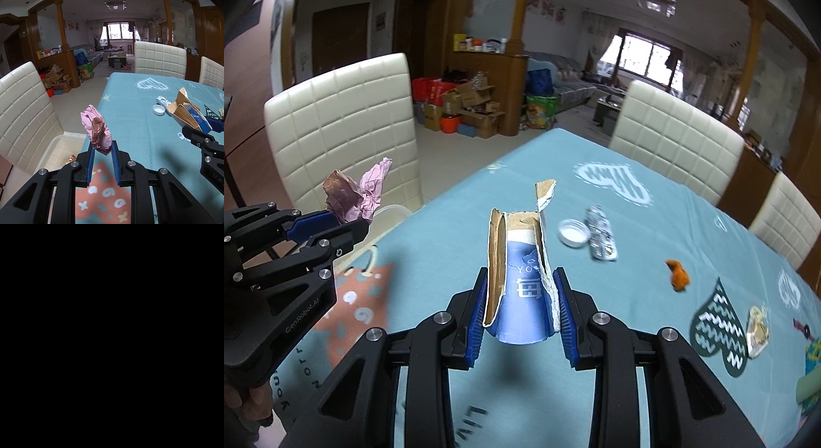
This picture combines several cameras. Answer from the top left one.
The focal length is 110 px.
<question>What's the spatial distance between point x=156, y=69 and the blue tablecloth @ x=137, y=107, in mm?</question>
<answer>approximately 486 mm</answer>
<question>Check whether the distance from the camera to the blue tablecloth @ x=137, y=107 exceeds 140 mm. Yes or no?</question>
<answer>yes</answer>
<question>Camera distance of point x=75, y=88, in mm?</question>
<answer>approximately 2217 mm</answer>
<question>whether the crumpled pink paper @ x=96, y=128 is farther from the viewer than point x=112, y=184
Yes or no?</question>
<answer>no</answer>
